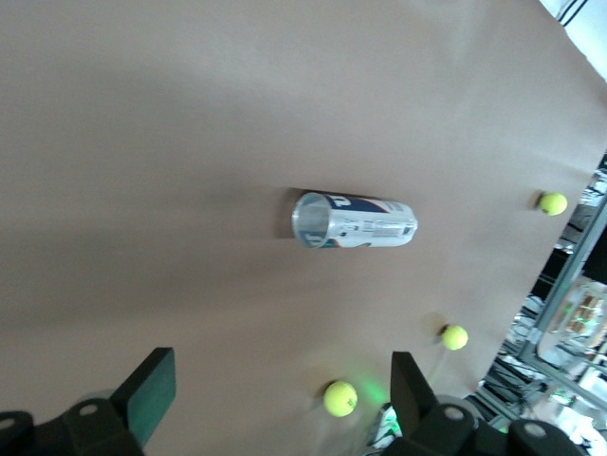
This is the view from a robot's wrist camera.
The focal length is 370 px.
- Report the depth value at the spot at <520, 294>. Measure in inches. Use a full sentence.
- The estimated depth of the spot at <520, 294> from the camera is 55.6 inches.
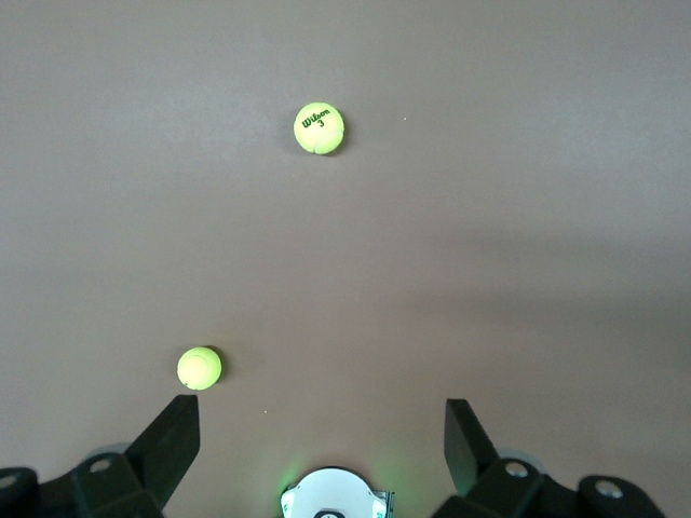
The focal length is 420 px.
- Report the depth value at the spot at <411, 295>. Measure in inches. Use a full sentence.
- The estimated depth of the spot at <411, 295> from the camera is 26.2 inches.
